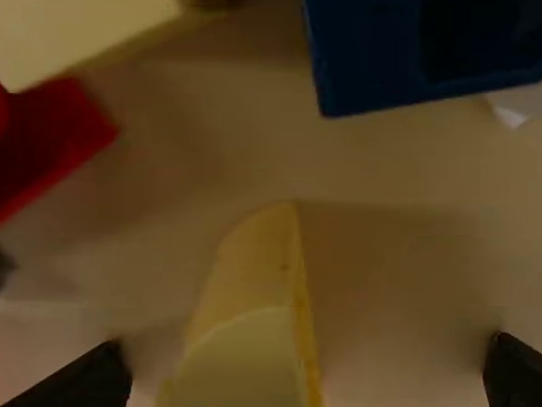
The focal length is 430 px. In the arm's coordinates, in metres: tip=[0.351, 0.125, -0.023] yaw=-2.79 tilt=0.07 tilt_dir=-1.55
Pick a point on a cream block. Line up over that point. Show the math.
Cream block: pixel (62, 0)
Where the gripper would land: (305, 360)
Offset right in the picture ~ -0.022 m
Offset up in the picture ~ 0.070 m
Picture right, in the arm's axes = (cos(yaw), sin(yaw)) = (cos(-2.79), sin(-2.79)) = (-0.939, -0.344)
Picture up, in the arm's axes = (-sin(yaw), cos(yaw)) = (0.344, -0.939)
Move = offset right * picture right + offset up * picture up = -0.022 * (-0.939, -0.344) + 0.070 * (0.344, -0.939) = (0.045, -0.058) m
Target = tip + move = (0.351, 0.125) + (0.045, -0.058) = (0.396, 0.067) m
Length of the move = sqrt(0.045**2 + (-0.058)**2) = 0.073 m
Lined up before the move (within 0.02 m)? 0.073 >= 0.02, so no
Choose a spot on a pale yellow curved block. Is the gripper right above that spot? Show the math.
Pale yellow curved block: pixel (251, 378)
Where the gripper would land: (305, 360)
Offset right in the picture ~ -0.008 m
Offset up in the picture ~ 0.027 m (as if seen from straight overhead; perspective puts the point's pixel below the landing spot)
Picture right, in the arm's axes = (cos(yaw), sin(yaw)) = (cos(-2.79), sin(-2.79)) = (-0.939, -0.344)
Picture up, in the arm's axes = (-sin(yaw), cos(yaw)) = (0.344, -0.939)
Move = offset right * picture right + offset up * picture up = -0.008 * (-0.939, -0.344) + 0.027 * (0.344, -0.939) = (0.017, -0.023) m
Target = tip + move = (0.351, 0.125) + (0.017, -0.023) = (0.368, 0.102) m
Length of the move = sqrt(0.017**2 + (-0.023)**2) = 0.029 m
Lined up (within 0.02 m)? 0.029 >= 0.02, so no
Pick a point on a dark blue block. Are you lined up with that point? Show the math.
Dark blue block: pixel (382, 33)
Where the gripper would land: (305, 360)
Offset right in the picture ~ 0.005 m
Offset up in the picture ~ 0.067 m
Picture right, in the arm's axes = (cos(yaw), sin(yaw)) = (cos(-2.79), sin(-2.79)) = (-0.939, -0.344)
Picture up, in the arm's axes = (-sin(yaw), cos(yaw)) = (0.344, -0.939)
Move = offset right * picture right + offset up * picture up = 0.005 * (-0.939, -0.344) + 0.067 * (0.344, -0.939) = (0.018, -0.065) m
Target = tip + move = (0.351, 0.125) + (0.018, -0.065) = (0.369, 0.060) m
Length of the move = sqrt(0.018**2 + (-0.065)**2) = 0.067 m
Lined up (within 0.02 m)? 0.067 >= 0.02, so no
